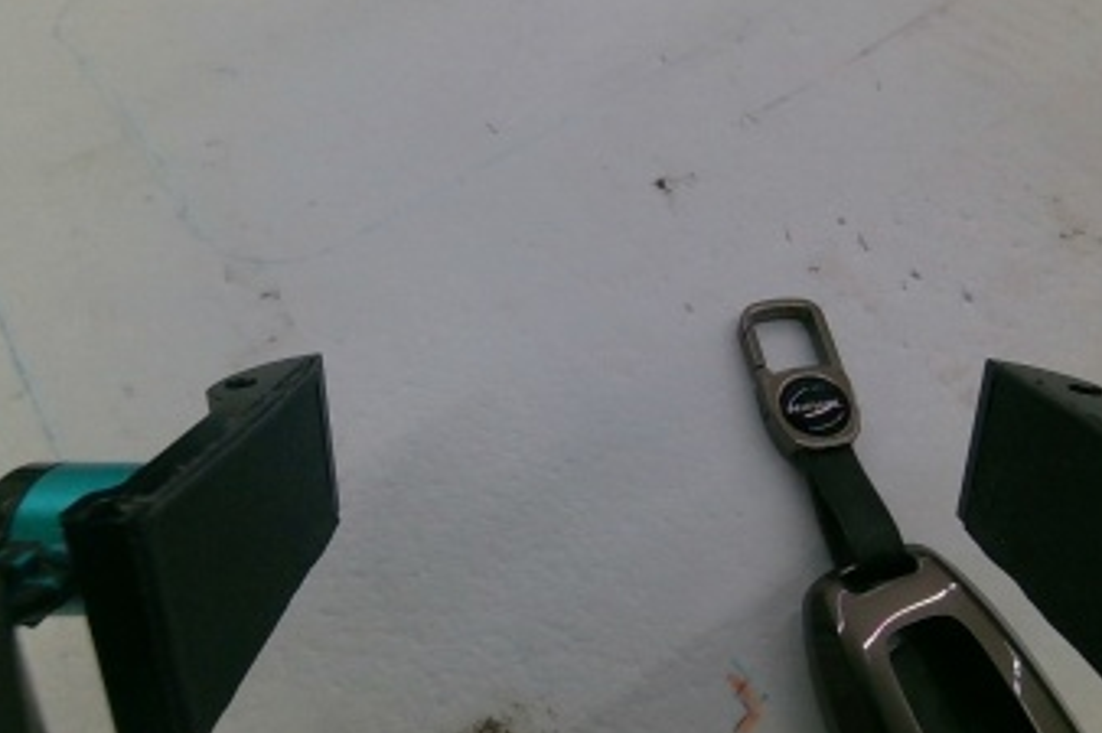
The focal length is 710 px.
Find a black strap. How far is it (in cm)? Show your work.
Location: (852, 516)
Endpoints: (828, 451), (879, 578)
Size in the image = sqrt((879 - 828)^2 + (578 - 451)^2) = 137 px
Actual size: about 2.9 cm
Distance from the camera = focal length * actual size / size in the image = 710 * 2.9 / 137 = 15.0 cm
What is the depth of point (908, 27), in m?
0.247
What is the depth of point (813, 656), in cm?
13.3
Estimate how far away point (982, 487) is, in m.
0.096
